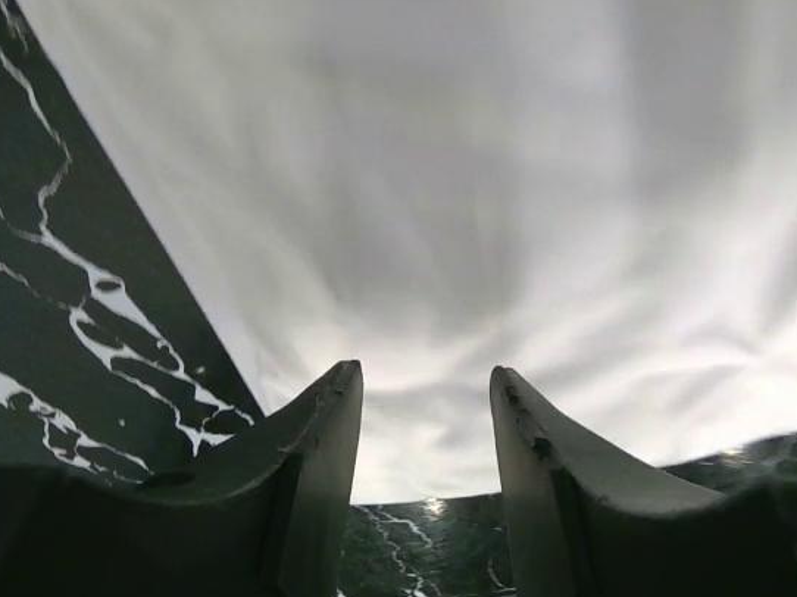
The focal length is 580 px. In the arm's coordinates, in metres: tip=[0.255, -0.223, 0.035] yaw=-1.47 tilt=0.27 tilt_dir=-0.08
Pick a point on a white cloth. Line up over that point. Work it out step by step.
White cloth: at (599, 171)
Where the gripper would land: (423, 336)
Gap right in the image ≈ 0.039 m
Gap up in the image ≈ 0.052 m
Image right, in the arm's axes = (cos(yaw), sin(yaw)) = (cos(-1.47), sin(-1.47)) = (0.101, -0.995)
Image up, in the arm's axes = (-sin(yaw), cos(yaw)) = (0.995, 0.101)
Move = gap right × image right + gap up × image up = 0.039 × (0.101, -0.995) + 0.052 × (0.995, 0.101) = (0.056, -0.034) m
Target = tip + move = (0.255, -0.223) + (0.056, -0.034) = (0.311, -0.257) m
Length of the move = √(0.056² + (-0.034)²) = 0.066 m
Lined up before the move (within 0.02 m)? 0.066 ≥ 0.02, so no
